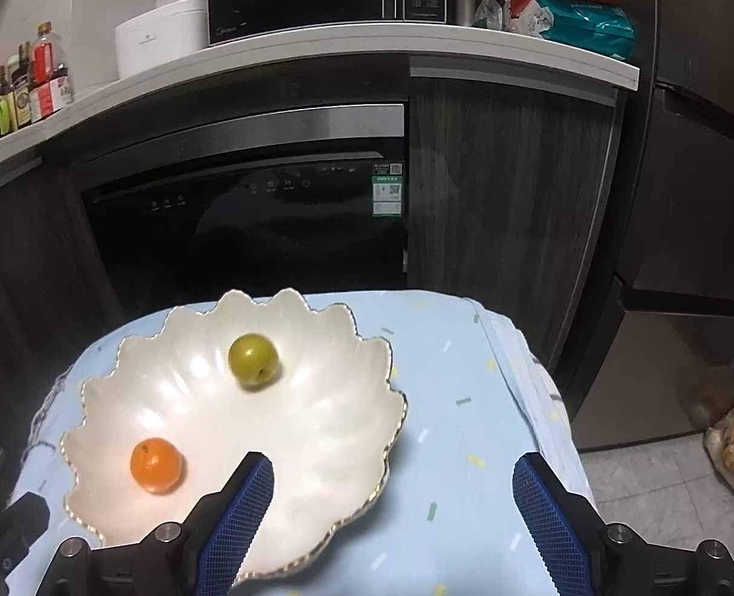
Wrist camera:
A string stretched from the spot at (x=696, y=480) to the spot at (x=360, y=453) would measure 98.5 cm.
The distance between the lens and the spot at (x=406, y=147) is 50.2 cm.
In terms of distance to the camera, between the spot at (x=360, y=453) and the spot at (x=142, y=185) the larger belongs to the spot at (x=142, y=185).
